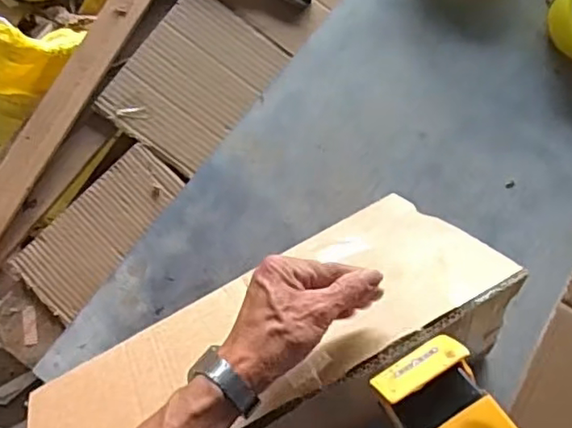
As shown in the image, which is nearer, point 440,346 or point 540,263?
point 440,346

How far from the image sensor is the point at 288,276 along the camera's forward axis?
46.7 centimetres

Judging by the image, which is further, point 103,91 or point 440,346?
point 103,91

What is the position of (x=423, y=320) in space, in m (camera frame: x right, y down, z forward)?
(0.119, 0.092, 0.534)

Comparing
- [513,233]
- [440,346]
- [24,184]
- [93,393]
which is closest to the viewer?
[440,346]

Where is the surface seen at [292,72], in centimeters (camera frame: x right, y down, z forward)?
(0.7, -17.2, 72.7)

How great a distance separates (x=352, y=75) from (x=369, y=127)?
0.222 ft

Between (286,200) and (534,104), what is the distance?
33.5 centimetres

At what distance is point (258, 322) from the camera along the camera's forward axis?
446 mm

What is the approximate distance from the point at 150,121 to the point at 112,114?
4.6 centimetres

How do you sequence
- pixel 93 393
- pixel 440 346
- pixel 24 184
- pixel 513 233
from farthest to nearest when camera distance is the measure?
pixel 513 233 → pixel 24 184 → pixel 93 393 → pixel 440 346

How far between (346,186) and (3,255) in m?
0.408

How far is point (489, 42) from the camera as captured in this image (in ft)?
2.526

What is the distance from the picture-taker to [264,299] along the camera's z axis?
0.455 metres

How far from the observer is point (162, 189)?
2.298 ft

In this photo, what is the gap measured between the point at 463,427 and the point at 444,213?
0.372 metres

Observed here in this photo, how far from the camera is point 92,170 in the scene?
71.0 centimetres

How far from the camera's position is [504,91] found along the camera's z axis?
76.3cm

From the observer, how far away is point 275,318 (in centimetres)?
44.6

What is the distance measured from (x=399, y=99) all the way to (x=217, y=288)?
31.6 cm

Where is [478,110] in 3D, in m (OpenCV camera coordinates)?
(0.237, -0.129, 0.753)

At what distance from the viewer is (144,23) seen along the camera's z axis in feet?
2.329
